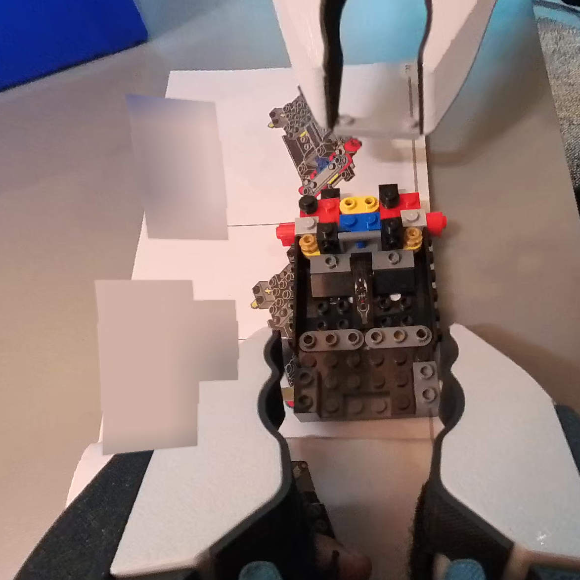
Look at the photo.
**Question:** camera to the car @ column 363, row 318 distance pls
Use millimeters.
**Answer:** Around 141 millimeters.

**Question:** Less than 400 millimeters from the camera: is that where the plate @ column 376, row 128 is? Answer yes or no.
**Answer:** Yes.

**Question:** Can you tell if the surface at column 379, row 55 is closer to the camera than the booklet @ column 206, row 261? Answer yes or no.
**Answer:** No.

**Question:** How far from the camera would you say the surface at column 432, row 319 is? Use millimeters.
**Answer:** Roughly 135 millimeters from the viewpoint.

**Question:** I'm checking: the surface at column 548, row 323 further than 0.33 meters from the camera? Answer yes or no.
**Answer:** No.

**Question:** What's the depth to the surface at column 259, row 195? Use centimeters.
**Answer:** About 20 centimeters from the camera.

